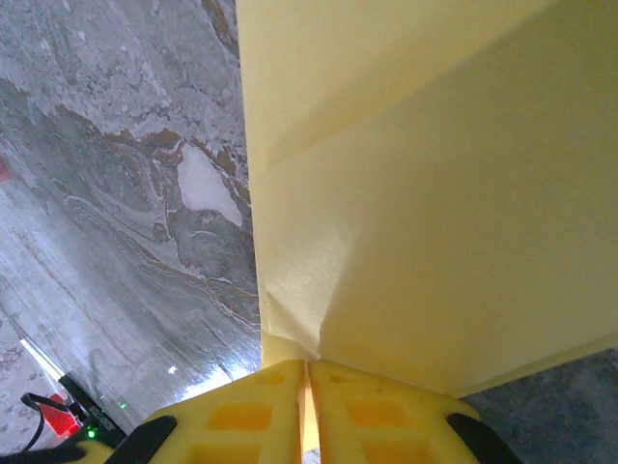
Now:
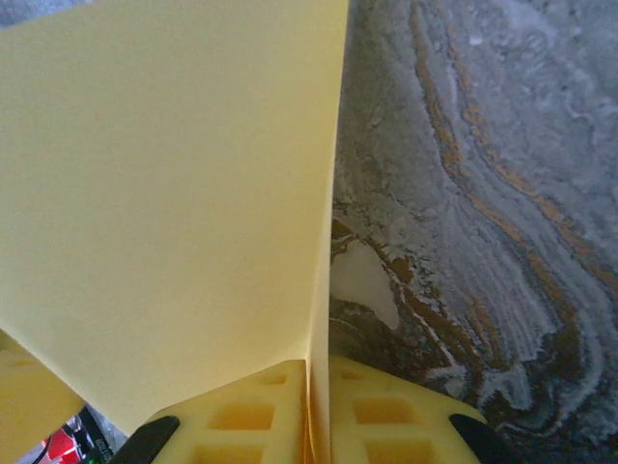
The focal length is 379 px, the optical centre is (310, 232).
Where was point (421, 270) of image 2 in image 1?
[239, 158]
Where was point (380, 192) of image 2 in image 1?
[185, 86]
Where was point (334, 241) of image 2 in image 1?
[171, 151]
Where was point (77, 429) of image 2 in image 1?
[71, 403]
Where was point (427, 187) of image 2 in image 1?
[215, 66]
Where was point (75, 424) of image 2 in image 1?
[68, 399]
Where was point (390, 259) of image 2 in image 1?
[215, 155]
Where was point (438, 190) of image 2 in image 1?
[224, 67]
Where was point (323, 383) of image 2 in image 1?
moved
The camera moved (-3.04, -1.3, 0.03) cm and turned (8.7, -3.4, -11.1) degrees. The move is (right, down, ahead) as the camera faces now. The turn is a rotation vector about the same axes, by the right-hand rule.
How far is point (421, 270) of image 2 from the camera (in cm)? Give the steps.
Match in image 1: (239, 158)
Lens distortion: small
Without the rotation = (239, 158) rotated by (-8.7, 3.4, 11.1) degrees = (273, 207)
Shift in x = 273 - 421 = -148 px
Pixels from centre = 273 - 310 = -37 px
Depth = (focal length × move right - pixels from centre × move ahead) / shift = (379 × (-3.04) - (-37) × 0.03) / (-148) = (-1152.16 - (-1.11)) / (-148) = -1151.05 / (-148) = 7.8 cm
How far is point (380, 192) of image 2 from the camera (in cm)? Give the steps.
Match in image 1: (185, 86)
Lens distortion: small
Without the rotation = (185, 86) rotated by (-8.7, 3.4, 11.1) degrees = (238, 133)
Shift in x = 238 - 380 = -142 px
Pixels from centre = 238 - 310 = -72 px
Depth = (focal length × move right - pixels from centre × move ahead) / shift = (379 × (-3.04) - (-72) × 0.03) / (-142) = (-1152.16 - (-2.16)) / (-142) = -1150 / (-142) = 8.1 cm
